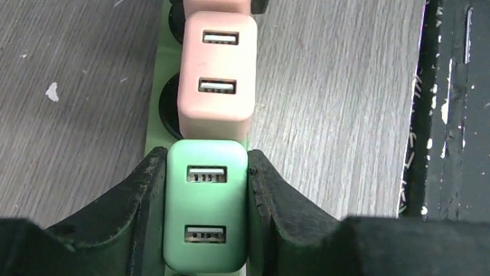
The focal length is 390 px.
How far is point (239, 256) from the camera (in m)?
0.11
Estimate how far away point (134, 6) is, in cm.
22.4
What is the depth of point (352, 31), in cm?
22.9
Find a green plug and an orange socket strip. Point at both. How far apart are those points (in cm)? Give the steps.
Green plug: at (206, 175), depth ≈ 12.0 cm
Orange socket strip: at (217, 79), depth ≈ 12.7 cm
Gap in the image plane ≈ 3.0 cm
Depth gap = 12.7 - 12.0 = 0.7 cm
Straight-line distance = √(gap in the image plane² + depth gap²) = √(3.0² + 0.7²) = 3.1 cm
